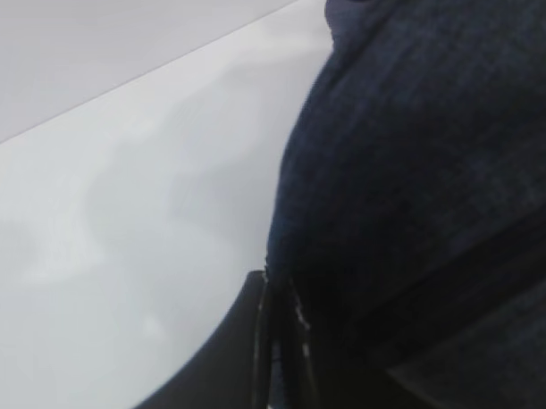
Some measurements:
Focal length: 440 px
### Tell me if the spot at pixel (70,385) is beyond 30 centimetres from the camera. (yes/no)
no

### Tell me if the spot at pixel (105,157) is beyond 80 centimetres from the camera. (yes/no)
no

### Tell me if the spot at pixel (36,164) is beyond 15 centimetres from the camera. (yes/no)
yes

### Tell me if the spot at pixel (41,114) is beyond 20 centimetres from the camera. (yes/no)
yes

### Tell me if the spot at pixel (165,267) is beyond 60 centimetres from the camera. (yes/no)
no

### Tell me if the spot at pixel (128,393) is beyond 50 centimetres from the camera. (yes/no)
no

